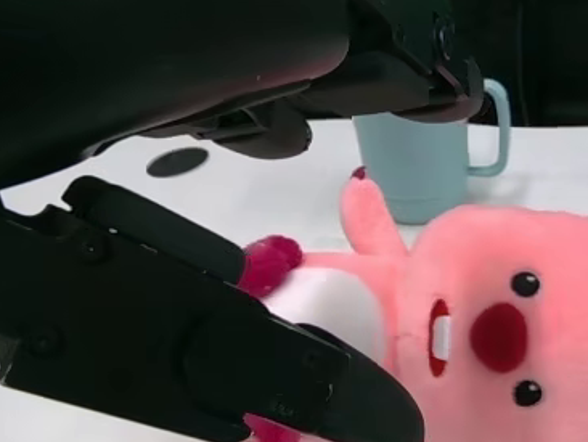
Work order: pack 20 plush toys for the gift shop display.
If you measured from the camera, how much farther would the surface at (8, 426) be than the doll at (529, 357)? Measure in inches. 5.7
From where the camera sits, does the surface at (21, 156) lie nearer than the surface at (527, 203)? (Y/N) Y
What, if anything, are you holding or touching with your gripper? A pink plush toy, apparently
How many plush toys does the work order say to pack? The work order says to pack 20 plush toys.
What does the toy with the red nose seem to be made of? It seems to be made of soft, plush fabric.
How far is the surface at (396, 351) from me, looking through this camera? Measure in inches. 9.1
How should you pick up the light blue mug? Grip it by the handle or around its body, and keep it upright in case there is something inside.
